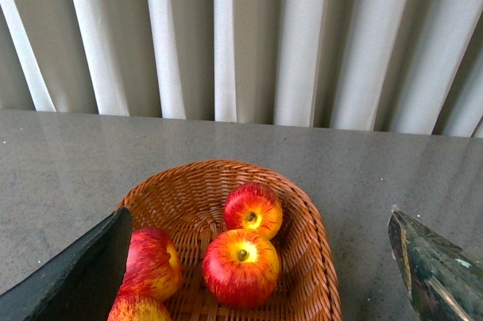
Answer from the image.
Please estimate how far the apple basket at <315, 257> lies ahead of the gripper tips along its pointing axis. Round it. 0.13 m
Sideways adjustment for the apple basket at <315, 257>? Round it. 0.08 m right
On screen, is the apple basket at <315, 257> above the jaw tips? no
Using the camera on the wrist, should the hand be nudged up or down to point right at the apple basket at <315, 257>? down
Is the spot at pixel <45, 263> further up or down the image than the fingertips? down
